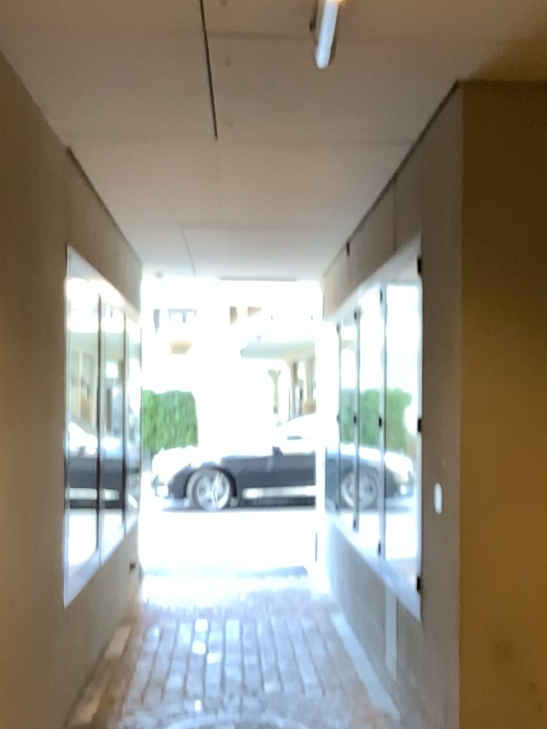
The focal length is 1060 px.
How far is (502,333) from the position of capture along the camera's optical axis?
12.1 ft

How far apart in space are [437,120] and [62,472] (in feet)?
7.16

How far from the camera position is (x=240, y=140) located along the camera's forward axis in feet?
14.6

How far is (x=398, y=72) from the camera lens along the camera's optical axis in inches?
139

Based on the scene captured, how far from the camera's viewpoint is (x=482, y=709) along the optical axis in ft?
12.1

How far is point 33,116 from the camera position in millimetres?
4010

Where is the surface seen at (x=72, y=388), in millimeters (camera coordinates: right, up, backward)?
(-915, -110, -4918)

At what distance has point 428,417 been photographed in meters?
4.24

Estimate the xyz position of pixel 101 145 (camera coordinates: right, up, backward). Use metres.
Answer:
(-0.73, 0.93, -4.63)

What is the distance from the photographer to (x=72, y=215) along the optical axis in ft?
16.3

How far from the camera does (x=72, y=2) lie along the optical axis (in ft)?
9.96

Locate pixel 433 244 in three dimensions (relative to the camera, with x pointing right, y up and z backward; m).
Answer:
(0.63, 0.47, -4.17)

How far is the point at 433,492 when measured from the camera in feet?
13.7
